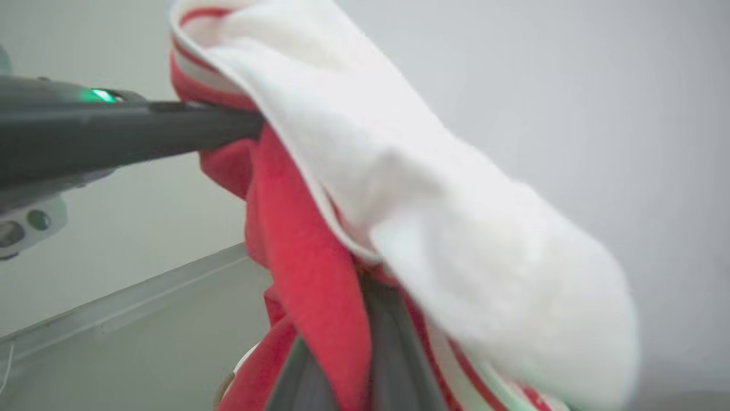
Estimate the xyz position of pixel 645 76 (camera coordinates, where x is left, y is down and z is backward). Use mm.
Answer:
(-386, -208, -356)

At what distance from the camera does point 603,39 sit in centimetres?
37.5

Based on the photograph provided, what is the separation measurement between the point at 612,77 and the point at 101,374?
102.5 centimetres

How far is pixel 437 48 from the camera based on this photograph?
0.546 metres

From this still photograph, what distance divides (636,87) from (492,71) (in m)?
0.214

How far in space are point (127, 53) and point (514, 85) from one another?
77.6 cm

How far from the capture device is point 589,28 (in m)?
0.381

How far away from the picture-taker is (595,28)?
37.6cm

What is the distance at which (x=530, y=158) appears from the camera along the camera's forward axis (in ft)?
1.615

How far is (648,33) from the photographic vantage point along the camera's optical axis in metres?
0.339

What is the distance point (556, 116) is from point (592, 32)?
4.72 inches

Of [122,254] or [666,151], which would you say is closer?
[666,151]

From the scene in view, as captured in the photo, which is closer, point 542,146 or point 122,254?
point 542,146

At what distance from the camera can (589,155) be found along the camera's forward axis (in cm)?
43.1

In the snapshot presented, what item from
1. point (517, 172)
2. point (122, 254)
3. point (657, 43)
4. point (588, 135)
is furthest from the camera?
point (122, 254)

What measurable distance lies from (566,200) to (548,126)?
131 mm

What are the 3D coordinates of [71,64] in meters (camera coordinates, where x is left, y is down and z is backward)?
(0.571, -0.317, -0.501)

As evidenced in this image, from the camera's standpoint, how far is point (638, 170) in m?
0.393

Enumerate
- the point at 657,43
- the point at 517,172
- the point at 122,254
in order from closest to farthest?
1. the point at 657,43
2. the point at 517,172
3. the point at 122,254

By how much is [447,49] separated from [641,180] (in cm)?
39.9

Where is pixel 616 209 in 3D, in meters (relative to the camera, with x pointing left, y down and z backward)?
(-0.402, -0.028, -0.426)

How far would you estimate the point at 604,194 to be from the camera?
0.432m

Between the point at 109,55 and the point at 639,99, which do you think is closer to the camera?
the point at 639,99
